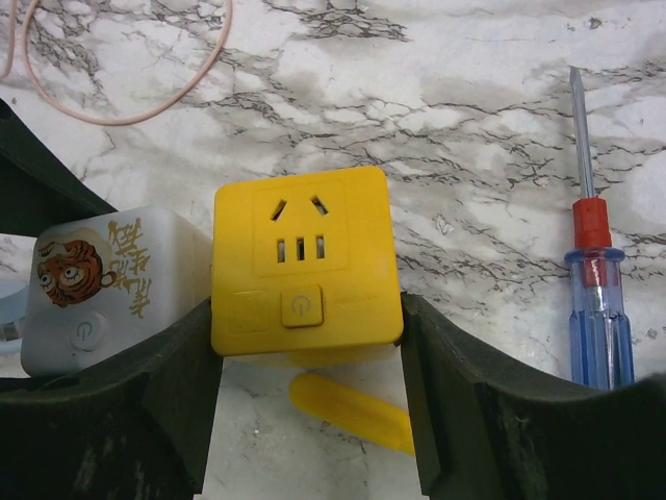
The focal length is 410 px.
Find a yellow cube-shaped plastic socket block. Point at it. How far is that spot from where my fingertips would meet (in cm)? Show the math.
Where the fingertips would meet: at (320, 306), depth: about 14.9 cm
Yellow cube-shaped plastic socket block: at (306, 270), depth: about 12.5 cm
Ahead = object depth - fingertip depth = 12.5 - 14.9 = -2.4 cm
Right of the fingertips: about -0.3 cm
Down from the fingertips: about -1.4 cm
Total distance = sqrt(ahead^2 + right^2 + down^2) = sqrt((-2.4)^2 + (-0.3)^2 + (-1.4)^2) = 2.8 cm
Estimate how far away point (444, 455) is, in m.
0.10
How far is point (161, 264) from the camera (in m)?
0.14
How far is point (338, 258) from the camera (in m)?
0.12
